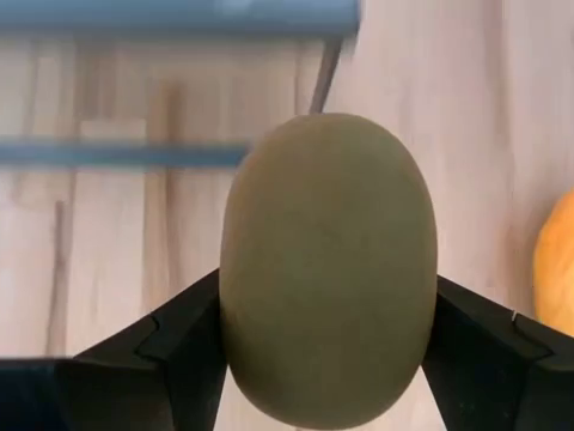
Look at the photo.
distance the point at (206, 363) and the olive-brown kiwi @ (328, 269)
roughly 3.2 centimetres
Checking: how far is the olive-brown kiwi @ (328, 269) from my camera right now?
roughly 7.3 centimetres
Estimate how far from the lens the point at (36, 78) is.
roughly 24.0 centimetres
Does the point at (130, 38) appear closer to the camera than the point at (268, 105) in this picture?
yes
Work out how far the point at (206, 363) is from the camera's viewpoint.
roughly 7.8 centimetres
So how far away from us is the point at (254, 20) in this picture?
roughly 8.9 centimetres
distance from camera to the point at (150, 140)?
roughly 23.8 centimetres
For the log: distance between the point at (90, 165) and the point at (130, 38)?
roughly 16.5 centimetres
